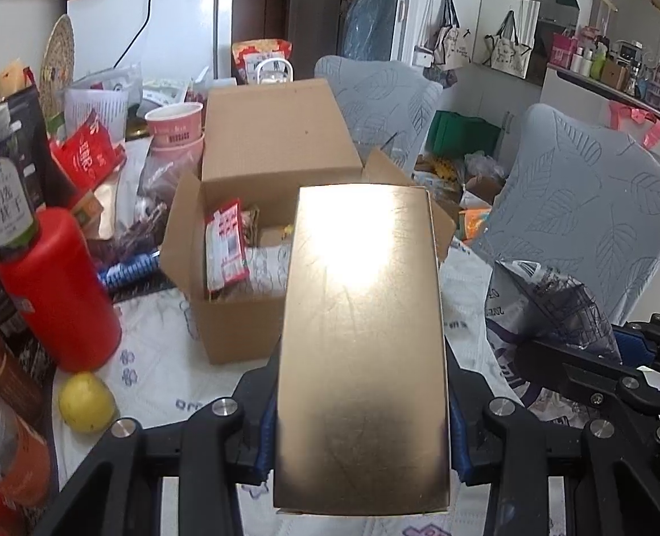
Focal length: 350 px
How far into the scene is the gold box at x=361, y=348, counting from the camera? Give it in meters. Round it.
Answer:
About 0.09m.
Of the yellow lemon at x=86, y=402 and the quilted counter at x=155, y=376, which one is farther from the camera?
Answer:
The quilted counter.
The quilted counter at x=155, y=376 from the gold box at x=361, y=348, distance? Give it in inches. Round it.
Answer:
About 12in.
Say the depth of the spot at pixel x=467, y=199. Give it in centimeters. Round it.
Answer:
About 159cm.
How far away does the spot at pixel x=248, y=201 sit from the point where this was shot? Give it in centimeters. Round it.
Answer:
About 48cm.
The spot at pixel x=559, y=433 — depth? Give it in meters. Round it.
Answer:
About 0.07m.
